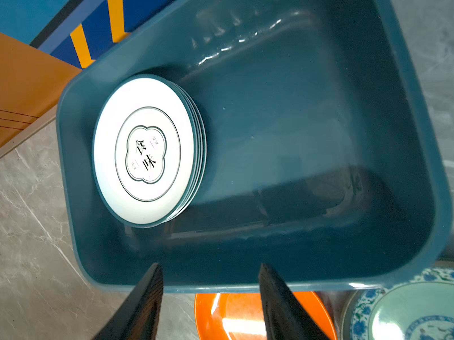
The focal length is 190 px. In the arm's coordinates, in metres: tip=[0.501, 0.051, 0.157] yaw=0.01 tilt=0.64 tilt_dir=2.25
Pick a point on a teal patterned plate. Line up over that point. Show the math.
Teal patterned plate: at (433, 307)
Spot straight below the gripper: (258, 215)
Gap right in the image ≈ 0.145 m
Gap up in the image ≈ -0.063 m
Image right, in the arm's axes = (cos(yaw), sin(yaw)) = (cos(0.01), sin(0.01)) = (1.000, 0.010)
Image up, in the arm's axes = (-sin(yaw), cos(yaw)) = (-0.010, 1.000)
Move = gap right × image right + gap up × image up = 0.145 × (1.000, 0.010) + (-0.063) × (-0.010, 1.000) = (0.146, -0.062) m
Target = tip + move = (0.501, 0.051) + (0.146, -0.062) = (0.647, -0.011) m
Distance to move = √(0.146² + (-0.062)²) = 0.159 m
Lined up before moving (within 0.02 m)? 0.159 ≥ 0.02, so no
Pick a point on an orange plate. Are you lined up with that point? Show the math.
Orange plate: at (229, 318)
Spot straight below the gripper: (258, 215)
Gap right in the image ≈ -0.039 m
Gap up in the image ≈ -0.127 m
Image right, in the arm's axes = (cos(yaw), sin(yaw)) = (cos(0.01), sin(0.01)) = (1.000, 0.010)
Image up, in the arm's axes = (-sin(yaw), cos(yaw)) = (-0.010, 1.000)
Move = gap right × image right + gap up × image up = -0.039 × (1.000, 0.010) + (-0.127) × (-0.010, 1.000) = (-0.038, -0.127) m
Target = tip + move = (0.501, 0.051) + (-0.038, -0.127) = (0.463, -0.076) m
Distance to move = √((-0.038)² + (-0.127)²) = 0.133 m
Lined up (within 0.02 m)? 0.133 ≥ 0.02, so no
